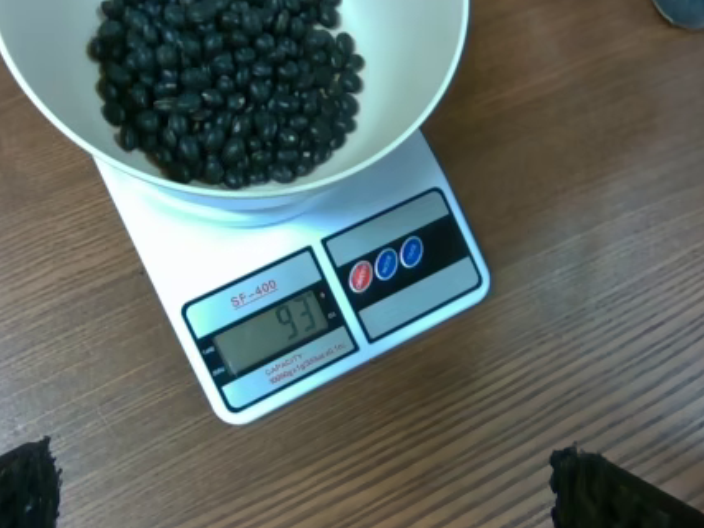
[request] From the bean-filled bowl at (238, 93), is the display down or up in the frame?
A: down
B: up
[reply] A
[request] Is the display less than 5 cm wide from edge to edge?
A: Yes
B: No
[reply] A
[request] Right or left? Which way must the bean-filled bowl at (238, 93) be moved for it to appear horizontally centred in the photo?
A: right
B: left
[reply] A
